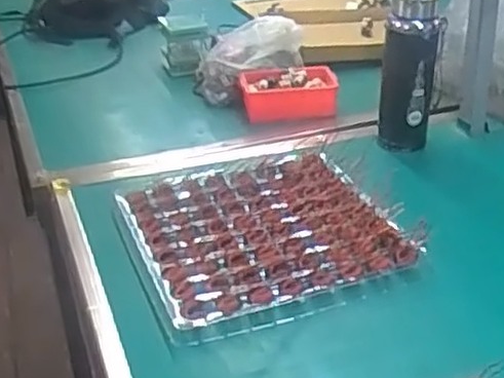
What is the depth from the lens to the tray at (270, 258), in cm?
81.4
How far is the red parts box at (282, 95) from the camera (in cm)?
112.9
